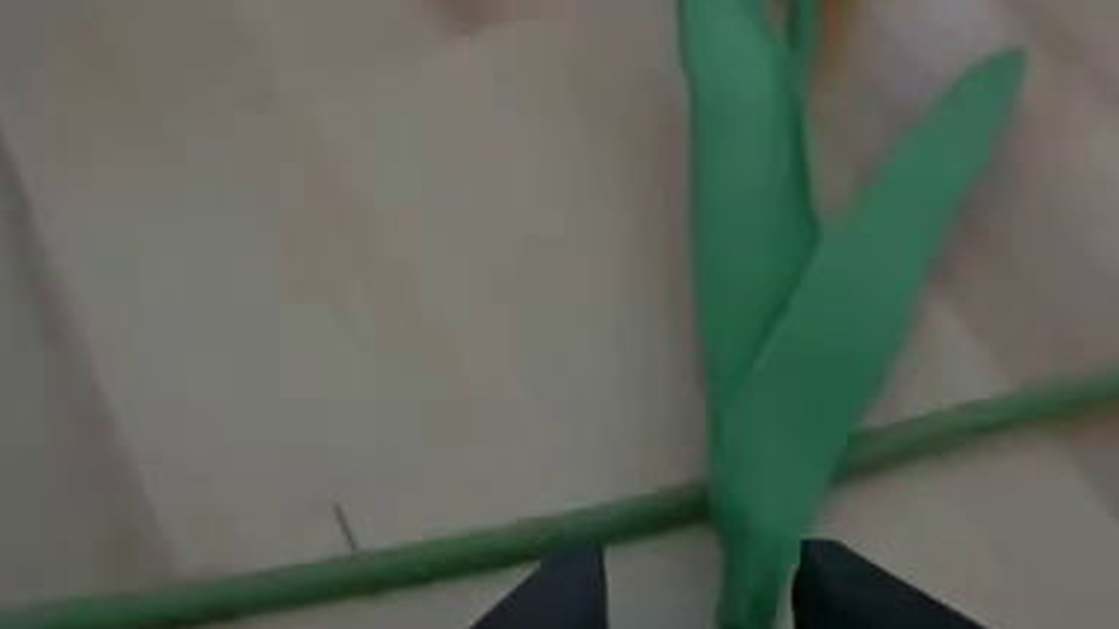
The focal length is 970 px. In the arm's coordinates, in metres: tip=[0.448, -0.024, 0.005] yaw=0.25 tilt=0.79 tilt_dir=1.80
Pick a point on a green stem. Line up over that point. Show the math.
Green stem: pixel (69, 621)
Where the gripper would land: (700, 612)
Error right in the image ~ -0.079 m
Error up in the image ~ -0.003 m
Image right, in the arm's axes = (cos(yaw), sin(yaw)) = (cos(0.25), sin(0.25)) = (0.969, 0.247)
Image up, in the arm's axes = (-sin(yaw), cos(yaw)) = (-0.247, 0.969)
Move = error right * image right + error up * image up = -0.079 * (0.969, 0.247) + (-0.003) * (-0.247, 0.969) = (-0.076, -0.022) m
Goal = tip + move = (0.448, -0.024) + (-0.076, -0.022) = (0.372, -0.046) m
Length of the move = sqrt((-0.076)**2 + (-0.022)**2) = 0.079 m
Lined up already (within 0.02 m)? 0.079 >= 0.02, so no
